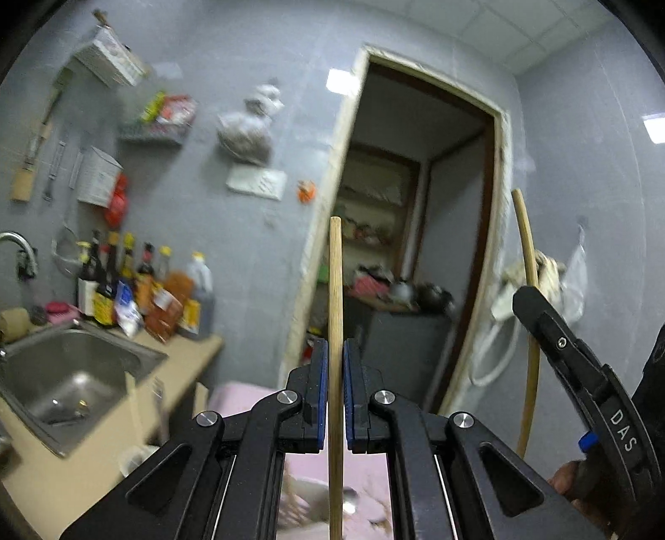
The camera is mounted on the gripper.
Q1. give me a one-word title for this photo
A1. kitchen

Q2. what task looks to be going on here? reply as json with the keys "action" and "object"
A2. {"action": "holding upright", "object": "thin wooden stick"}

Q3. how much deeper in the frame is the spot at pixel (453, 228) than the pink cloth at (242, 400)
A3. 107.7 cm.

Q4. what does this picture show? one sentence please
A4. a black gripper holds a thin wooden stick upright in a grey-tiled kitchen, with a metal sink and a row of bottles on the left and an open doorway behind.

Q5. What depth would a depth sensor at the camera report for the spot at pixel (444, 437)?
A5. 6.1 cm.

